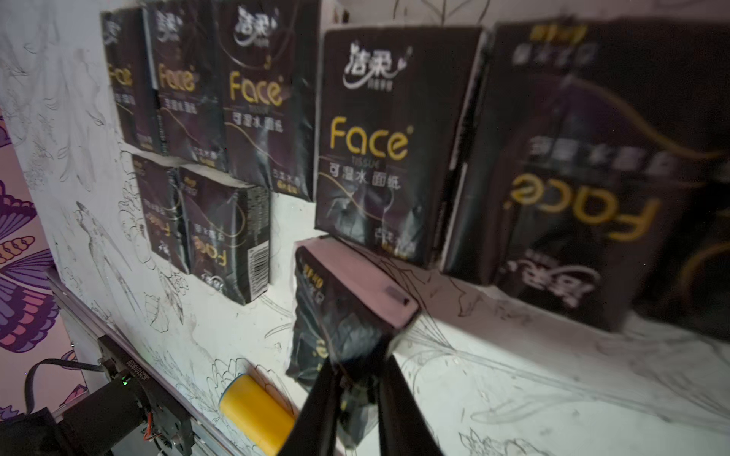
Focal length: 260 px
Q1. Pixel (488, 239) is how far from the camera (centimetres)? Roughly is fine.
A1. 7 centimetres.

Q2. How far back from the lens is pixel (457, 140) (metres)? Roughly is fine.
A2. 0.07 metres.

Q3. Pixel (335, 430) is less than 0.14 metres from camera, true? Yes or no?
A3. Yes.

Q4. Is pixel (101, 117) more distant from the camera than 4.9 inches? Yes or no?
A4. Yes.

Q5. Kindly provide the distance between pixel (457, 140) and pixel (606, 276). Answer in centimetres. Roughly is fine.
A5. 5 centimetres.

